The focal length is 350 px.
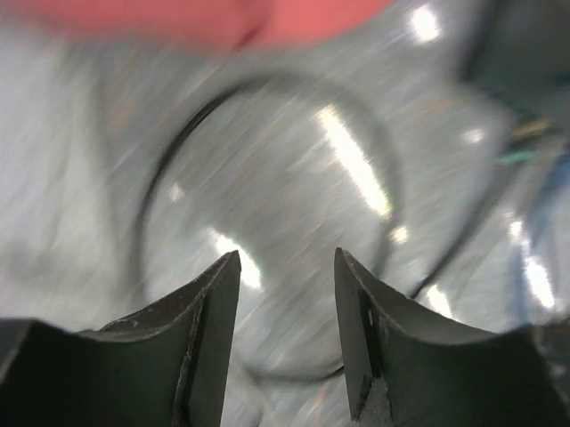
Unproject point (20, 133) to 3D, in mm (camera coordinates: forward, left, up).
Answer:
(224, 175, 53)

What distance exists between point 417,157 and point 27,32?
0.981 feet

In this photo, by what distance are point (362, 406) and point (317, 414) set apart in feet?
1.001

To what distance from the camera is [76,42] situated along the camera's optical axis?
23.0 cm

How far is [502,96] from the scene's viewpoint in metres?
0.312

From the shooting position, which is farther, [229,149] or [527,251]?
[527,251]

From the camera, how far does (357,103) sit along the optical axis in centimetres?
28.5

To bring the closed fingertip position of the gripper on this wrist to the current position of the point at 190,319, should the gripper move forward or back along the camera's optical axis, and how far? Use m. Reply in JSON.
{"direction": "back", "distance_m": 0.070}

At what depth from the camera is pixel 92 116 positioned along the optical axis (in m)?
0.240

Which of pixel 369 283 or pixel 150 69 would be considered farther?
pixel 150 69

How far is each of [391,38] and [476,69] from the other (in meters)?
0.086

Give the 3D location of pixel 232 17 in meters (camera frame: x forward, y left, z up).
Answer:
(0.235, 0.039, 0.134)

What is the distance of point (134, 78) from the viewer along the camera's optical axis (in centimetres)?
24.6

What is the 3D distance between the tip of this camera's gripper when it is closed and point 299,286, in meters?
0.172

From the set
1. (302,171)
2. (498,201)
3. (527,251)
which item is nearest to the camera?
(302,171)

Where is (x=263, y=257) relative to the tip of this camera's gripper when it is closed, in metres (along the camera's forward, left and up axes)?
(0.151, 0.021, -0.018)

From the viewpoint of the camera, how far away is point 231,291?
124mm

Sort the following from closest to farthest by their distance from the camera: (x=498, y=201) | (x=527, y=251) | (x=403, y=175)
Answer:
1. (x=403, y=175)
2. (x=498, y=201)
3. (x=527, y=251)

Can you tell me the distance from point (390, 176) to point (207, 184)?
15.7cm

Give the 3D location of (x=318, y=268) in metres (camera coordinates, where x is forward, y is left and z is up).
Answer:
(0.314, -0.025, -0.048)

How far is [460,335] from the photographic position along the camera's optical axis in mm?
66

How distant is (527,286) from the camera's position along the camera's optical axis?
0.375 metres

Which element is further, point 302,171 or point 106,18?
point 302,171

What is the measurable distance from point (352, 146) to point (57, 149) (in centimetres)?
21.9

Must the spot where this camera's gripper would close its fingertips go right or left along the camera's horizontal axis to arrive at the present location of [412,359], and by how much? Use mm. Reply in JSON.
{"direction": "right", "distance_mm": 21}

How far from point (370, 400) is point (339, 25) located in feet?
0.818

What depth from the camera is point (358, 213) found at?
12.19 inches
